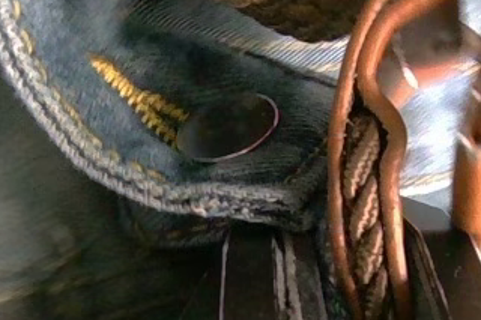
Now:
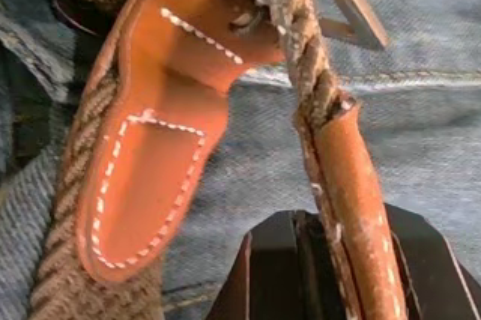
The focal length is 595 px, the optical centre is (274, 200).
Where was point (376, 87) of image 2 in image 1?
hidden
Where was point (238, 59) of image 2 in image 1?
moved
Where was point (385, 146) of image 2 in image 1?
hidden
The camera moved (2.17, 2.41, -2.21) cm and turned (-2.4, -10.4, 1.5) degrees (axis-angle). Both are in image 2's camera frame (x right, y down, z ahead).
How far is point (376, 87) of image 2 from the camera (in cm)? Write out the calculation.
Same point in image 1: hidden, so can't triangulate
Depth ≈ 17.5 cm
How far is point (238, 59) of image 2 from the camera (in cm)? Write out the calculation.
Same point in image 1: it moved, so can't triangulate
Depth ≈ 11.2 cm
